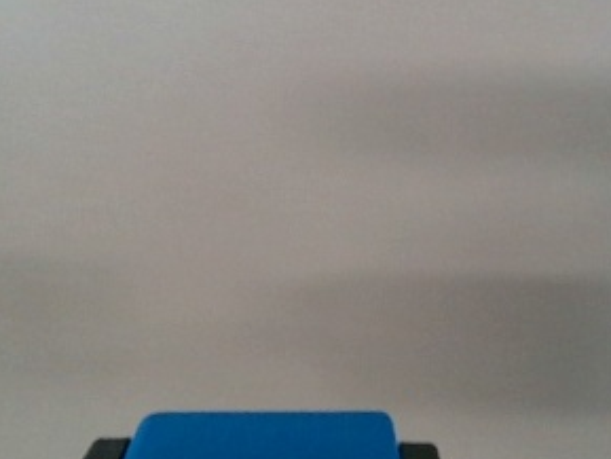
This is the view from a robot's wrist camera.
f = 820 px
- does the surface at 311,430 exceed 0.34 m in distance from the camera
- nope
